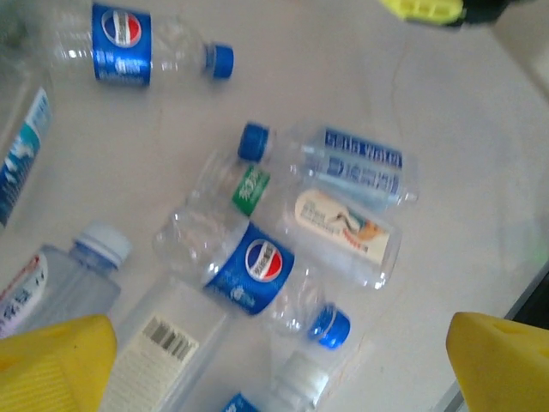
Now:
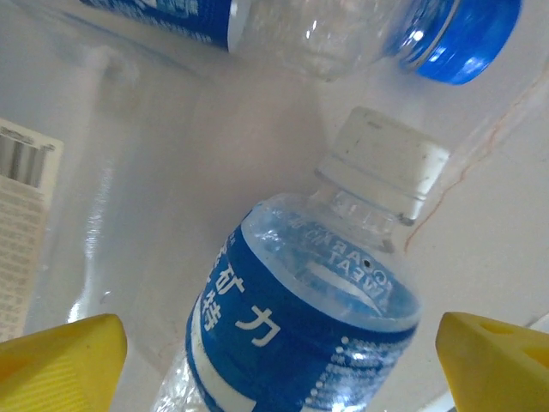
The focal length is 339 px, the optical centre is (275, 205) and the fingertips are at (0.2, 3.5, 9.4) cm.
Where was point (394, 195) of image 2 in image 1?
[311, 391]
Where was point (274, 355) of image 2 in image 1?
out of view
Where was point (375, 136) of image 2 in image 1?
[304, 365]
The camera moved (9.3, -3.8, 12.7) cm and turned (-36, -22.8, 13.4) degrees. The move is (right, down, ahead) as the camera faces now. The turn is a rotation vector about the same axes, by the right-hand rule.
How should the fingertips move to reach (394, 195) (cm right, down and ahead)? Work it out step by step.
In image 1: (311, 391)
Lens distortion: small
Corrected for the turn = (311, 391) rotated by (36, 22.8, -13.4) degrees = (471, 139)
Disparity in x = 471 - 394 = 77 px
Pixels from centre = 471 - 275 = 196 px
Depth = (focal length × move right - pixels from centre × move ahead) / disparity = (339 × 9.3 - 196 × 12.7) / 77 = (3152.7 - 2489.2) / 77 = 663.5 / 77 = 8.6 cm
Right of the camera = (x - centre x) × depth / focal length = (394 - 275) × 8.6 / 339 = 3.0 cm
Down from the camera = (y - centre y) × depth / focal length = (195 - 205) × 8.6 / 339 = -0.3 cm
Offset = (right, down, depth) - fingertips = (3.0, -0.3, 8.6) - (0.2, 3.5, 9.4) = (2.8, -3.8, -0.8) cm
Between the fingers? no
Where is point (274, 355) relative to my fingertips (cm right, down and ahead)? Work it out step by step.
In image 1: out of view, so can't triangulate
Depth ≈ 8.1 cm
Right of the camera = (x - centre x) × depth / focal length = (274 - 275) × 8.1 / 339 = 0.0 cm
Down from the camera = (y - centre y) × depth / focal length = (355 - 205) × 8.1 / 339 = 3.6 cm
Offset = (right, down, depth) - fingertips = (0.0, 3.6, 8.1) - (0.2, 3.5, 9.4) = (-0.2, 0.1, -1.3) cm
Between the fingers? yes
